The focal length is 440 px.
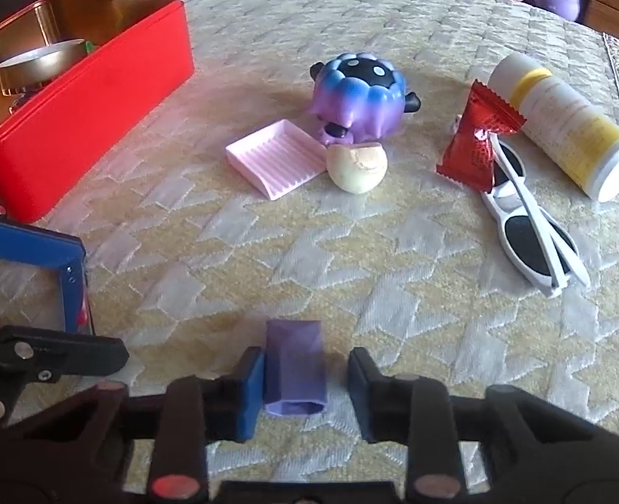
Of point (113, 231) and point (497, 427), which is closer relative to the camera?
point (497, 427)

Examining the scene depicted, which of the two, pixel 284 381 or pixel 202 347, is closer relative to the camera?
pixel 284 381

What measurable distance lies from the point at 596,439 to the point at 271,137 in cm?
22.3

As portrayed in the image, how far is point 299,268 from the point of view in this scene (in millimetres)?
197

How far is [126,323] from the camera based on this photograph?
7.01 inches

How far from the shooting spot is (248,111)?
0.272 m

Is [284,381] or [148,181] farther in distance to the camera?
[148,181]

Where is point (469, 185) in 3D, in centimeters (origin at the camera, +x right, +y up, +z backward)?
(8.5, 3.6, -22.6)

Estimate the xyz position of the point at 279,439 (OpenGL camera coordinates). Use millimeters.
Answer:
(-11, -67, -150)

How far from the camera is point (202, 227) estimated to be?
212mm

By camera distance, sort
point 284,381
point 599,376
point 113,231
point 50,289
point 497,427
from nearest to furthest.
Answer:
point 497,427
point 284,381
point 599,376
point 50,289
point 113,231

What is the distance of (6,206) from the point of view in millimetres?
202

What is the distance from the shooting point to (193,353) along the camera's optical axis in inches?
6.72

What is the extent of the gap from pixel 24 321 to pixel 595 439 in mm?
218

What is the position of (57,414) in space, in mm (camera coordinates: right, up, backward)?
(-49, -32, -73)

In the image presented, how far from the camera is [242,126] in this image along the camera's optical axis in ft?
0.862

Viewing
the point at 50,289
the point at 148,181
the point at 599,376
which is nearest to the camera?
the point at 599,376

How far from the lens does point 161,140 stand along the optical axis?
10.09 inches

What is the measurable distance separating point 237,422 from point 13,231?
135 mm

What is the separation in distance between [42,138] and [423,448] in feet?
0.746

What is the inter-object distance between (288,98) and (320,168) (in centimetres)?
7.7

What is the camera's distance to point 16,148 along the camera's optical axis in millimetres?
186

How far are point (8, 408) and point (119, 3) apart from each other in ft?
1.021
